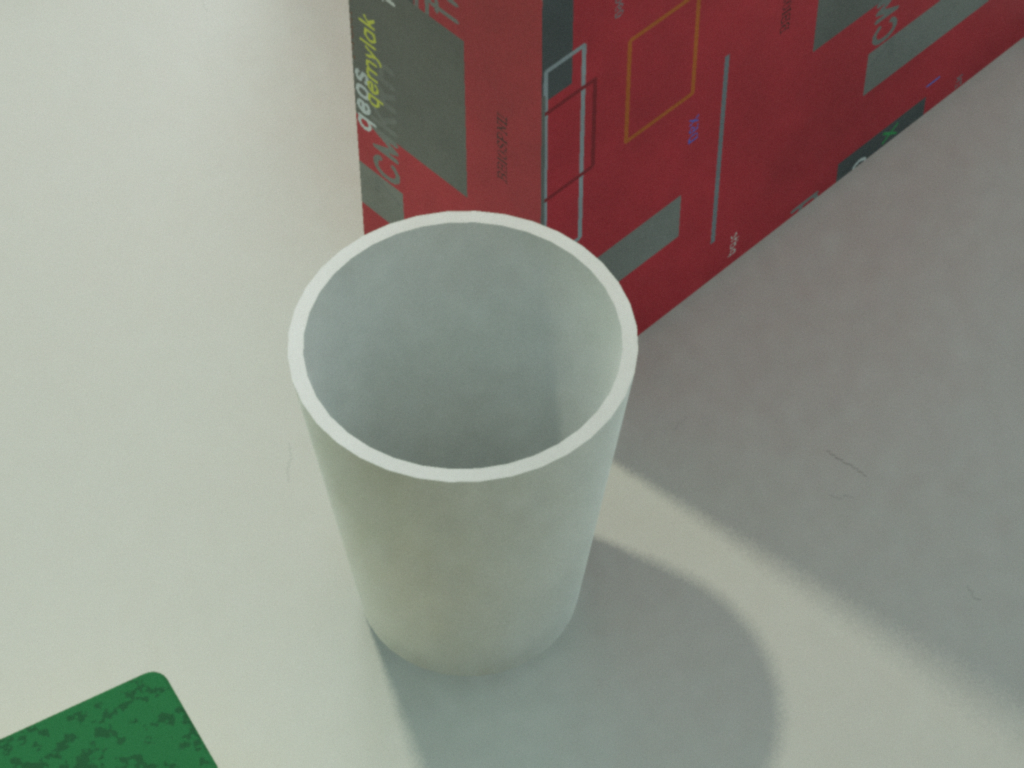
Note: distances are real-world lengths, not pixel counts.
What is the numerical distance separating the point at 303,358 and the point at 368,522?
1.40 inches

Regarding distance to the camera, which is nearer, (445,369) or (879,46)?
(445,369)

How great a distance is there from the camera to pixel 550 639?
0.61m

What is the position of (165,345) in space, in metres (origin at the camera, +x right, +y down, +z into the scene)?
(-0.081, -0.009, 0.663)

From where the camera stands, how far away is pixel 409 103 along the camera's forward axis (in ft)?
2.01

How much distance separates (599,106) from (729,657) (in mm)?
122

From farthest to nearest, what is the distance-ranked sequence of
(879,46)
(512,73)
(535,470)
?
1. (879,46)
2. (512,73)
3. (535,470)

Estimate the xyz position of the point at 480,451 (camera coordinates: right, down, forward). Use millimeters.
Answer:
(-7, 15, 621)

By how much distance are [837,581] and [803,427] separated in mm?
43

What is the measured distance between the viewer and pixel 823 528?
0.63 m

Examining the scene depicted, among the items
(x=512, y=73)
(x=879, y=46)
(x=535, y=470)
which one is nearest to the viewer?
(x=535, y=470)

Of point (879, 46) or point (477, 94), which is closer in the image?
point (477, 94)

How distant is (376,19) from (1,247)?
0.13 metres

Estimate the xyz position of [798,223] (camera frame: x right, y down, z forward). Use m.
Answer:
(0.070, -0.039, 0.687)

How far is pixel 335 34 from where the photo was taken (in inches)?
28.65

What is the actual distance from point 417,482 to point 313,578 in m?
0.09

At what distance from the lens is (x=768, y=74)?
24.99 inches

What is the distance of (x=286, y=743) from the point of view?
596 mm

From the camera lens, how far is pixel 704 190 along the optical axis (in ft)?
2.12

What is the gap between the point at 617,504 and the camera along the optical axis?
63.4 centimetres

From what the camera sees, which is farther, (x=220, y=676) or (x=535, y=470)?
(x=220, y=676)

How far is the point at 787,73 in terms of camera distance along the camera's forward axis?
641mm

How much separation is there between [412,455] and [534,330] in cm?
4.6
